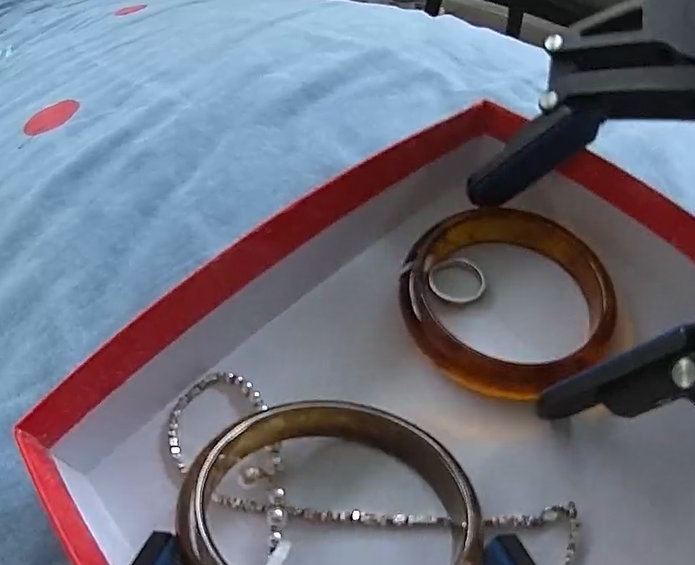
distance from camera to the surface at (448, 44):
33.2cm.
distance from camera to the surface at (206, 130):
25.4cm.
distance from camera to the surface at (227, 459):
11.9cm.
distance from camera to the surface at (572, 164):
17.9cm.
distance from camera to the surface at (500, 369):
14.4cm.
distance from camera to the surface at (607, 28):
15.3cm.
